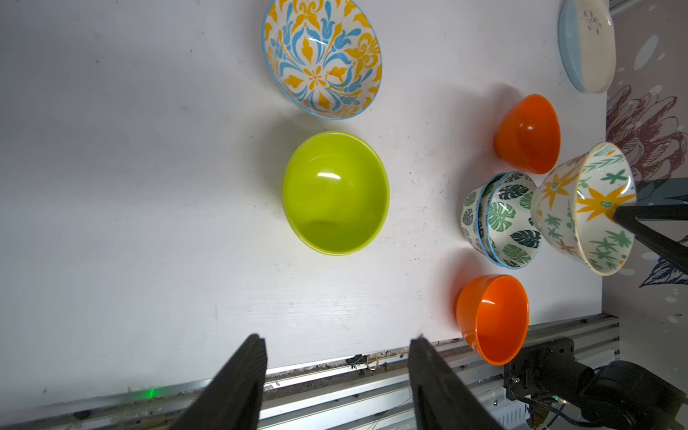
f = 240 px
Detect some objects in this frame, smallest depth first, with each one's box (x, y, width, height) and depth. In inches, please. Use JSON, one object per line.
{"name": "lime green bowl", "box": [282, 132, 107, 123], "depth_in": 10.8}
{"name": "blue yellow patterned bowl", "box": [263, 0, 119, 119], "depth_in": 10.9}
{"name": "green leaf patterned bowl", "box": [477, 173, 32, 94], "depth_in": 12.2}
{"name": "green leaf patterned bowl", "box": [459, 173, 46, 94], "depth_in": 12.6}
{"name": "green leaf patterned bowl", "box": [481, 171, 60, 98], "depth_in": 14.1}
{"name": "orange bowl", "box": [455, 275, 74, 91], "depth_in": 14.3}
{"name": "orange bowl", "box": [494, 94, 67, 80], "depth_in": 15.6}
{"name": "white and blue plate", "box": [559, 0, 57, 94], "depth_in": 19.8}

